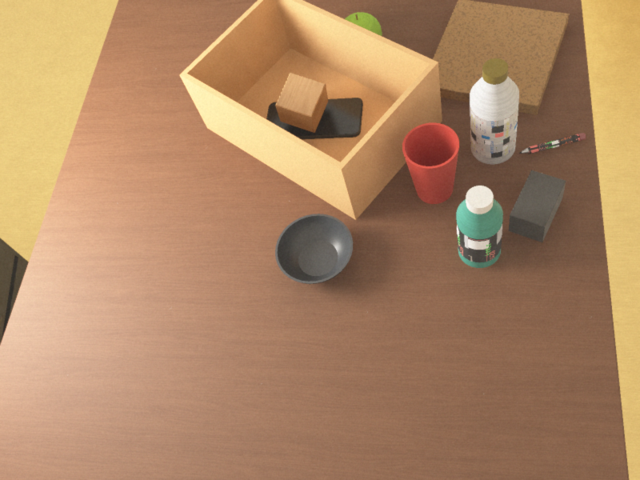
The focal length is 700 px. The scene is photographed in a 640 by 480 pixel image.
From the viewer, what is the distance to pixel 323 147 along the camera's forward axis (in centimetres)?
102.7

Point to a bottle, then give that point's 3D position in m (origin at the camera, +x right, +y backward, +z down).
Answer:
(479, 228), at (0.184, -0.811, -0.013)

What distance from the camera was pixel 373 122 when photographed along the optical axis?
1032 mm

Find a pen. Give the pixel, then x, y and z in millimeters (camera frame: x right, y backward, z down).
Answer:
[554,143], at (316, -947, -130)

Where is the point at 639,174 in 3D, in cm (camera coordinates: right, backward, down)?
(83.4, -183.6, -17.2)

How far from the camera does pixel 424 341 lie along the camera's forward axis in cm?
85.5

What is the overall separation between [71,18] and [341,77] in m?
1.88

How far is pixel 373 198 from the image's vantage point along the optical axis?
0.97 meters

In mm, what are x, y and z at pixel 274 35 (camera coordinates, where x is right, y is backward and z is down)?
(-70, -1094, -318)

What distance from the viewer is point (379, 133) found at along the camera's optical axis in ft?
2.91

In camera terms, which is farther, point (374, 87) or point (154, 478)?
point (374, 87)

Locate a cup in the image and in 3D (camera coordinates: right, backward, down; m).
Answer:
(431,153), at (0.148, -0.933, -0.115)

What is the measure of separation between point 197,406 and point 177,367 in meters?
0.06

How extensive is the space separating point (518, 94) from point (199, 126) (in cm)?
48.9

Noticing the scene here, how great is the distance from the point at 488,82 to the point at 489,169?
0.488ft

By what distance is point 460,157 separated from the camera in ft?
3.20

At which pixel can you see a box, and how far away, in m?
[536, 206], 0.871 m

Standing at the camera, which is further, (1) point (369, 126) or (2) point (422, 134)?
(1) point (369, 126)

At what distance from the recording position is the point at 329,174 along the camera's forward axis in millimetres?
895

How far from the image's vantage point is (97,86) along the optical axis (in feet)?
3.90

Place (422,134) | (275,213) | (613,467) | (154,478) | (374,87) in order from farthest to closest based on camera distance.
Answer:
1. (374,87)
2. (275,213)
3. (422,134)
4. (154,478)
5. (613,467)
